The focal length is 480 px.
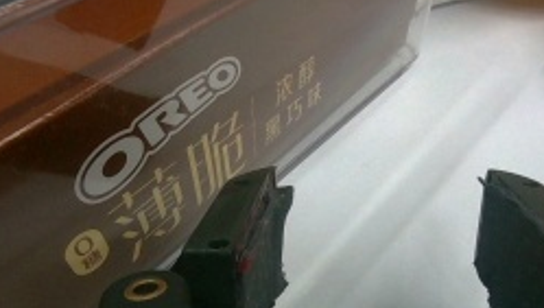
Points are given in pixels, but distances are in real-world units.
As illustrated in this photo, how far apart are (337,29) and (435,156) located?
0.053 meters

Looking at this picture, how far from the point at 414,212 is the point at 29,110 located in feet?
0.329

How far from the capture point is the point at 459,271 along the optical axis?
0.122 meters

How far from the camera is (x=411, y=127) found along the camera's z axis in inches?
6.27

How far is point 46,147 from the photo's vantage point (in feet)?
0.264

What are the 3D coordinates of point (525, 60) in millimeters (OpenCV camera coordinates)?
(102, -38, 183)

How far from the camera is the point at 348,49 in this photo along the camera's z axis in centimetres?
14.4

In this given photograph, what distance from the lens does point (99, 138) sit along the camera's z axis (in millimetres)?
88

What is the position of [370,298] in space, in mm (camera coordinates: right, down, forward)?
(26, 37, 118)

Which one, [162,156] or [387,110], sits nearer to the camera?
[162,156]

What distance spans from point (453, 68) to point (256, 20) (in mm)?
105

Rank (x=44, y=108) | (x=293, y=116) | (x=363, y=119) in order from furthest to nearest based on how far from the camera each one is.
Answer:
(x=363, y=119) → (x=293, y=116) → (x=44, y=108)

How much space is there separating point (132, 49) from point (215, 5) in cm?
1.9

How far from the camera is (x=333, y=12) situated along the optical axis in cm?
12.7

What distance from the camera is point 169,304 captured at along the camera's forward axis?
63mm

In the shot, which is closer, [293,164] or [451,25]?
[293,164]

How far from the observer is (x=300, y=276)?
0.404ft

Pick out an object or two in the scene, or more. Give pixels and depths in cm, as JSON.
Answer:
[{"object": "brown Oreo box", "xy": [90, 160], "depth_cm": 8.9}]
